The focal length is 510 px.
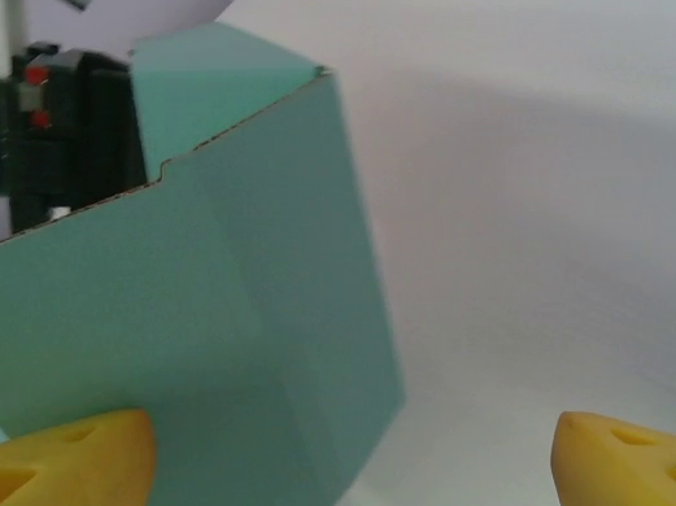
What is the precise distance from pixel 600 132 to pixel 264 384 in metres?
0.289

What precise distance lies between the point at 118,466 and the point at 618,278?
0.251m

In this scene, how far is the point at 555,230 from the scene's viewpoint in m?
0.287

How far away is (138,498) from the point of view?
0.090 m

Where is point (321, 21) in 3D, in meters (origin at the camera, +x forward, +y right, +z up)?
(0.556, -0.019, 0.258)

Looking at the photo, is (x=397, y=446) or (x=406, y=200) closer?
(x=397, y=446)

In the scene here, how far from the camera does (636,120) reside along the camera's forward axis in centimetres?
29.7

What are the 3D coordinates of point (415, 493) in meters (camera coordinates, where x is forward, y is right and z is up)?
(0.252, 0.039, -0.119)

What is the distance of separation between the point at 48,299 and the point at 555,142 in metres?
0.312

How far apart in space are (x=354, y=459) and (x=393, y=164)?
28.6 cm

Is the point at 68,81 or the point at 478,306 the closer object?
the point at 68,81

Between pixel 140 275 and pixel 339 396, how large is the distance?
55 mm

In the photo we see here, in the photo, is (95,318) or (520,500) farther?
(520,500)

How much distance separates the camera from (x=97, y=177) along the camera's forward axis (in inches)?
8.07

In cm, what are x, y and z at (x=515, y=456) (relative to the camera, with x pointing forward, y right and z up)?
(23.8, 8.4, -9.6)

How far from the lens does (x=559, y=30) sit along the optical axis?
368 mm

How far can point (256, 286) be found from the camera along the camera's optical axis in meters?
0.094

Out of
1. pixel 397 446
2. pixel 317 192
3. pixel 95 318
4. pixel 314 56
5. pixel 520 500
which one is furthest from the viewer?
pixel 314 56

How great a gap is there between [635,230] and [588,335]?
6.5 cm

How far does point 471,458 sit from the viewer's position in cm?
24.8

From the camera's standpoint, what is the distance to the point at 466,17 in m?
0.433

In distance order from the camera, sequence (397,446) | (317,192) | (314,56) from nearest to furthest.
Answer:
(317,192)
(397,446)
(314,56)

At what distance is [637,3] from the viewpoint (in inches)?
13.58
